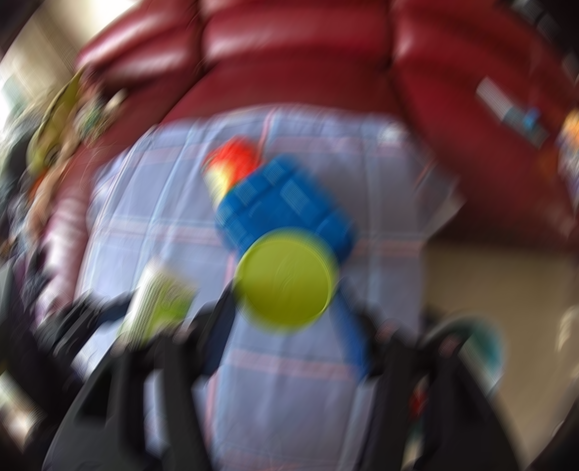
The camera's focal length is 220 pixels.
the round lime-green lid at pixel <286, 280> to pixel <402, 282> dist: 18.2 cm
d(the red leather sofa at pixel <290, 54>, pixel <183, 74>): 45.3 cm
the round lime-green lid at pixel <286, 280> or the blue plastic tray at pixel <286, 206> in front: the round lime-green lid
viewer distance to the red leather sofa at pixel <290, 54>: 58.8 cm
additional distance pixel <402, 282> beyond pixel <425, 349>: 16.5 cm
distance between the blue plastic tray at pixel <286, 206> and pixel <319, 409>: 23.3 cm
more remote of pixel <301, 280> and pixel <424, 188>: pixel <424, 188>
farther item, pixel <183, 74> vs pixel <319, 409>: pixel <183, 74>
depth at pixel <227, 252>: 28.3 cm
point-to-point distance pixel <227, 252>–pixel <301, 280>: 18.5 cm
